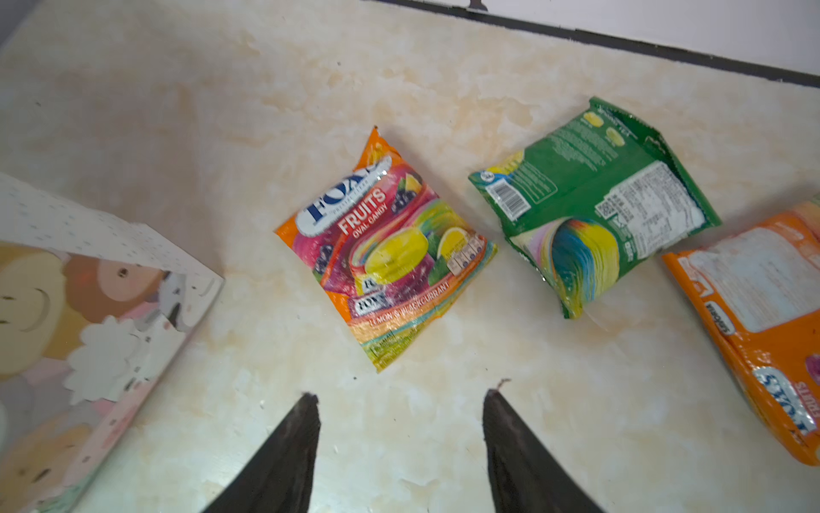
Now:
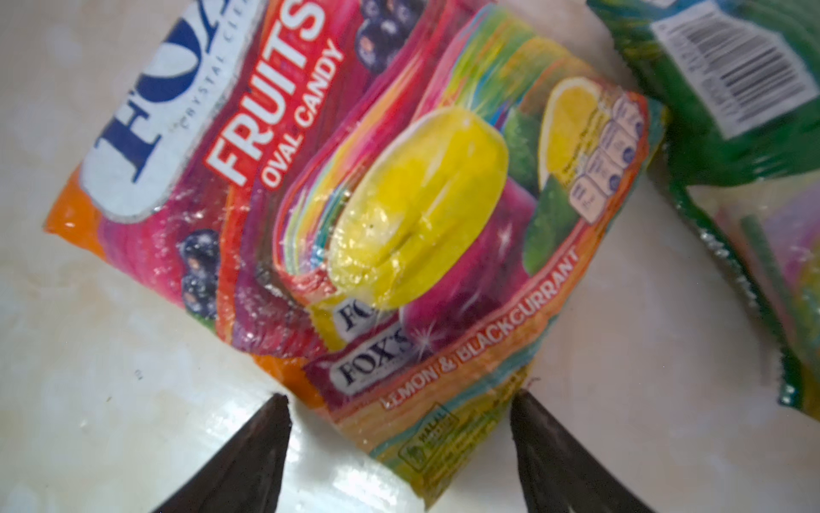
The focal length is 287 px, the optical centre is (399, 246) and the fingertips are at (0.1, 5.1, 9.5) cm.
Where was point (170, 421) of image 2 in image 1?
[311, 336]
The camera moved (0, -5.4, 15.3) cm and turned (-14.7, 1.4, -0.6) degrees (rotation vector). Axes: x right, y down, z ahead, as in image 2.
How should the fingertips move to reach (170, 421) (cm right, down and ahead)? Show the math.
In image 1: (311, 336)
Lens distortion: small
Corrected for the turn = (311, 336) rotated by (14.7, -1.4, 0.6) degrees = (307, 259)
Shift in y = 259 − 421 = -162 px
Pixels from centre = 259 − 246 = 13 px
Depth = (focal length × move down − pixels from centre × move ahead) / shift = (287 × (-5.4) − 13 × 15.3) / (-162) = (-1549.8 − 198.9) / (-162) = -1748.7 / (-162) = 10.8 cm
Right of the camera ≈ -8.6 cm
Down from the camera ≈ 6.1 cm
Offset = (right, down, depth) − fingertips = (-8.6, 6.1, 10.8) − (0.1, 5.1, 9.5) = (-8.7, 1.0, 1.3) cm
Between the fingers? no
